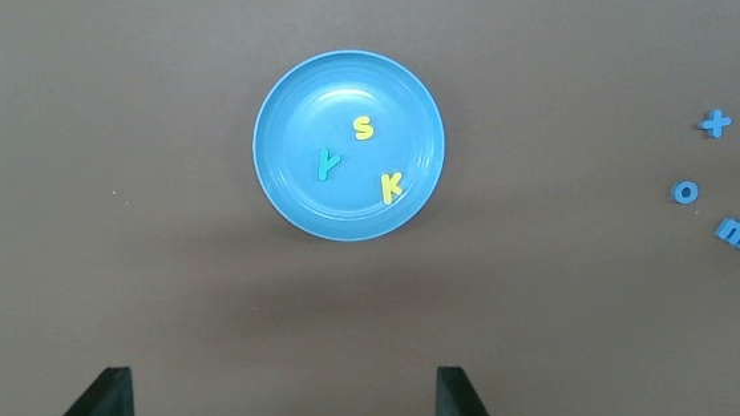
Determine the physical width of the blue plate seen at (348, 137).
19.7 cm.
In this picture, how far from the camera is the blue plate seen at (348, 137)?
54.9 cm.
